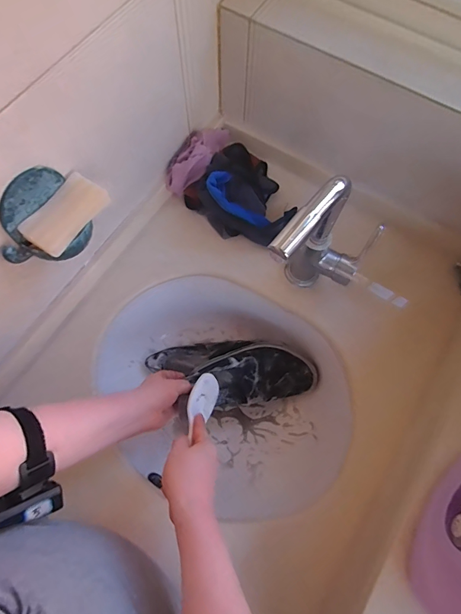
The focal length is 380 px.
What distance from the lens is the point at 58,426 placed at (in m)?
0.42

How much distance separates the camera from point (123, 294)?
63.3cm

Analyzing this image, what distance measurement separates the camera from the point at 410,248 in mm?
633

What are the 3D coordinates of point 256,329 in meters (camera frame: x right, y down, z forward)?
(0.052, 0.046, 0.761)

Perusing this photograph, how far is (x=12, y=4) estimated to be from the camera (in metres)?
0.31

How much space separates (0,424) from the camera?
38.1cm

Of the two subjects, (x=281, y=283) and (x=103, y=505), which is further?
(x=281, y=283)

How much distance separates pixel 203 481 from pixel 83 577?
0.14m

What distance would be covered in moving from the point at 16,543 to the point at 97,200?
377 millimetres

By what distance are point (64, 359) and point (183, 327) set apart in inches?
9.13

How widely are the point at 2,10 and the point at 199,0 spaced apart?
0.28m

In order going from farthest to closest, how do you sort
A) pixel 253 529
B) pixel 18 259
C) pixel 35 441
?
1. pixel 253 529
2. pixel 18 259
3. pixel 35 441

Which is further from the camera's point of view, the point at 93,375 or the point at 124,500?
the point at 93,375

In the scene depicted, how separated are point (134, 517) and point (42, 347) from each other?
290 mm

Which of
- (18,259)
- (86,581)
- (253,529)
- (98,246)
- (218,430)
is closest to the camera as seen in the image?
(86,581)

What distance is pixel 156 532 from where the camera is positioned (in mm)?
523

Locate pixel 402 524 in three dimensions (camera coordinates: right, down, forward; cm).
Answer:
(19.7, 25.0, 43.1)

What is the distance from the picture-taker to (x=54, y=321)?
59.3 cm

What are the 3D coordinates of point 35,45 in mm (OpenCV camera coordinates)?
(-178, -240, 345)

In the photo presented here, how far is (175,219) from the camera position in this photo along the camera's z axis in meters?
0.67

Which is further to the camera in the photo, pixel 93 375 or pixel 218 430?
pixel 218 430

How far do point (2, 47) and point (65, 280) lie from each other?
0.32 meters

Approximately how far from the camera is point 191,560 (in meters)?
0.35
